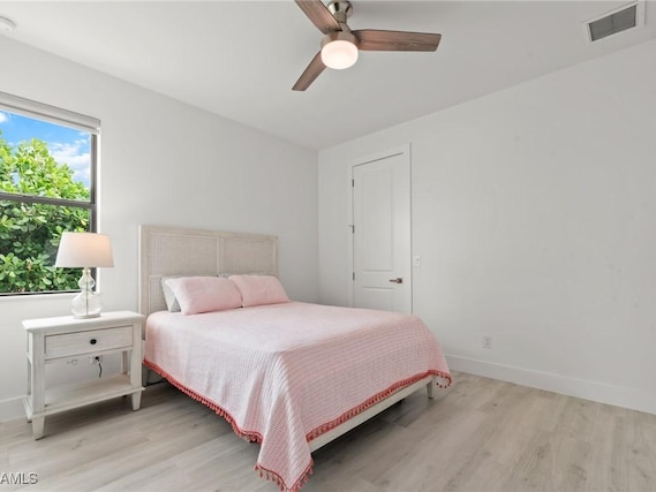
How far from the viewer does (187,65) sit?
2.76m

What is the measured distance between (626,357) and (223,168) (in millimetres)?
3906

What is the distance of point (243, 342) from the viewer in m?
1.94

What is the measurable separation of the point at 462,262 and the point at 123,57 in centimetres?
341

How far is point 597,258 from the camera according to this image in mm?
2692

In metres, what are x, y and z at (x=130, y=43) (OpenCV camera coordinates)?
(-1.41, -1.45, 2.48)

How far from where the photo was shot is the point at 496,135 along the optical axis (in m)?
3.25

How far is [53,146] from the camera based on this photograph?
2749 millimetres

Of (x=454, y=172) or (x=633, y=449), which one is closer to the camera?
(x=633, y=449)

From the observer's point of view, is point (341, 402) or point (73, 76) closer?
point (341, 402)

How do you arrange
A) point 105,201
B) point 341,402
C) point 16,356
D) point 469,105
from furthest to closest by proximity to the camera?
point 469,105
point 105,201
point 16,356
point 341,402

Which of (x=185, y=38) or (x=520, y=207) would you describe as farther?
(x=520, y=207)

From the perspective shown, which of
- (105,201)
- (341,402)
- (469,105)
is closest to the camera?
(341,402)

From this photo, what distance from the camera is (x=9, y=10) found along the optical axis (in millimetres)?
2174

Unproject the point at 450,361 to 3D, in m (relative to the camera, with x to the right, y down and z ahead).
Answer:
(1.23, 1.16, 3.50)

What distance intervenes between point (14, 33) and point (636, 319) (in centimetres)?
485

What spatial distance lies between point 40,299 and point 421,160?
362cm

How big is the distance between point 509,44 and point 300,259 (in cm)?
313

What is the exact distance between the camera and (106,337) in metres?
2.38

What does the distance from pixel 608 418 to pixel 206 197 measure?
3.77 metres

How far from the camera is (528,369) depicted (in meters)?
3.00

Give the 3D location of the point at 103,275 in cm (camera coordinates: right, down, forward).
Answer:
(-185, 25, 284)

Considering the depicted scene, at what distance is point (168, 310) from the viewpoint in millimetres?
3003
